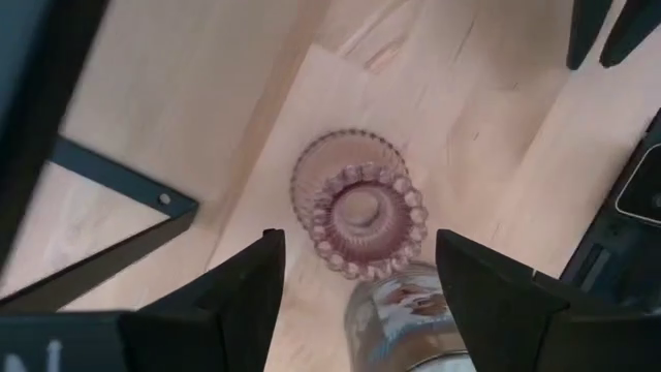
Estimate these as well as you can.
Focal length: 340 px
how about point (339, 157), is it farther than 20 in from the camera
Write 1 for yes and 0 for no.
0
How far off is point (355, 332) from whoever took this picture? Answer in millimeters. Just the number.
170
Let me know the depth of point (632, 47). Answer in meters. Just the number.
0.146
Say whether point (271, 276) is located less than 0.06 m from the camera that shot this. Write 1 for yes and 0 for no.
0
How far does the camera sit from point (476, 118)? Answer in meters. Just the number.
0.192
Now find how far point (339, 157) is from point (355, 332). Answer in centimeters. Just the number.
9.3
